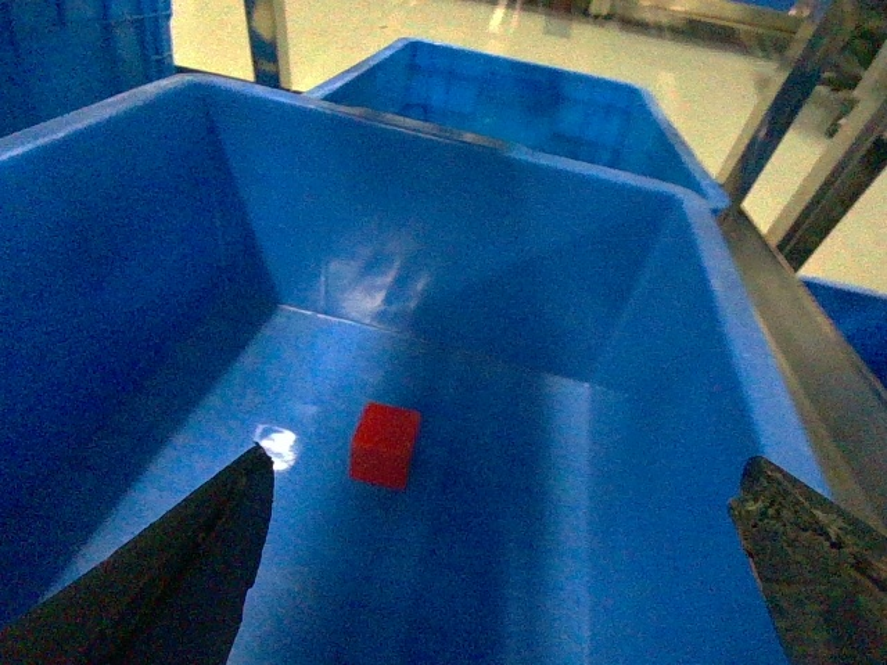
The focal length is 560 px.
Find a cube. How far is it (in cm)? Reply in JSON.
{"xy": [384, 444], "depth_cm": 32.8}
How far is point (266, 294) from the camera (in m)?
0.457
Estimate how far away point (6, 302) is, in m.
0.256
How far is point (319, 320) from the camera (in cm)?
45.5
